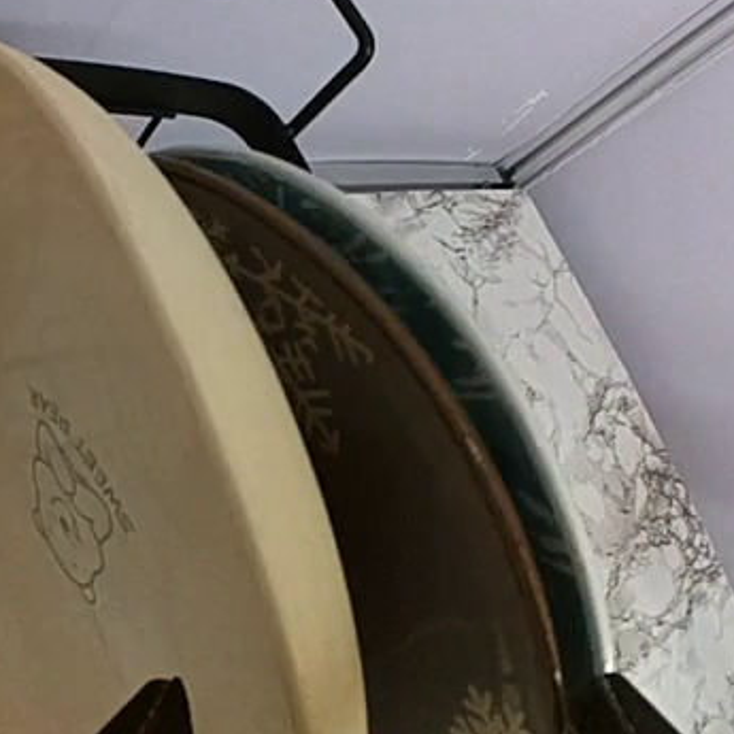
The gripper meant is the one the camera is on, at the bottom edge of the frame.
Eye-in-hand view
What's the left-right, up-down, front-back correction to get the jaws on the teal plate at 307,198 (cm)? -> 1 to the left, 6 up, 5 forward
Is the separation between the grey-brown snowflake plate at 443,584 and the tool tip below 4 cm? -> yep
